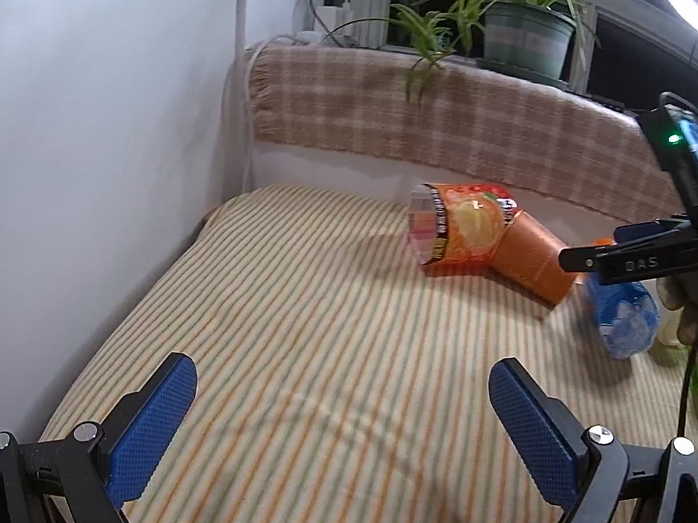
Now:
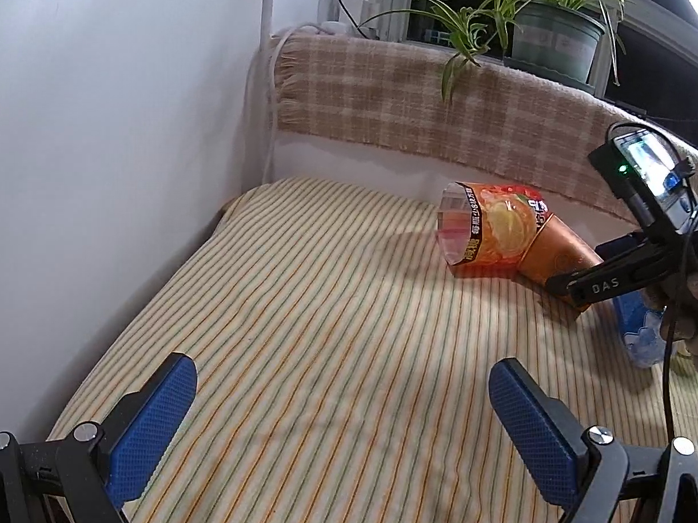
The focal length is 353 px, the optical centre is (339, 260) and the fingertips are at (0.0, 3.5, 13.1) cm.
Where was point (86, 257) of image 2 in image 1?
[75, 266]
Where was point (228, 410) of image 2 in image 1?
[203, 405]
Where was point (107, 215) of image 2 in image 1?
[94, 226]
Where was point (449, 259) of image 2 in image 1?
[420, 258]
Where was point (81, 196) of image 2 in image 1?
[69, 208]
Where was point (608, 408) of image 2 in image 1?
[584, 400]
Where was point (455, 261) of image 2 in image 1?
[425, 261]
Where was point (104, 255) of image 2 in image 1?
[93, 264]
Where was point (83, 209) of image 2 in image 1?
[72, 220]
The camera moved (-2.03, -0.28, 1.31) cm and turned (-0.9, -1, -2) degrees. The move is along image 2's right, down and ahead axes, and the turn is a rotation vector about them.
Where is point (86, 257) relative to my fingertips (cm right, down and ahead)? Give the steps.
Match in image 1: (75, 266)
Lens distortion: too large to triangulate
Estimated depth ≈ 24.6 cm
Right of the camera ≈ -21.7 cm
Down from the camera ≈ -0.2 cm
From the fingertips = (right, down, depth) - fingertips = (-21.7, -0.2, 24.6) - (0.0, 3.5, 13.1) = (-21.7, -3.7, 11.5) cm
Between the fingers? no
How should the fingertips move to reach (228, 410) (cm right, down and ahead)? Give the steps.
Match in image 1: (203, 405)
Lens distortion: too large to triangulate
Estimated depth ≈ 19.0 cm
Right of the camera ≈ -6.6 cm
Down from the camera ≈ 9.0 cm
From the fingertips = (right, down, depth) - fingertips = (-6.6, 9.0, 19.0) - (0.0, 3.5, 13.1) = (-6.6, 5.5, 5.9) cm
Between the fingers? no
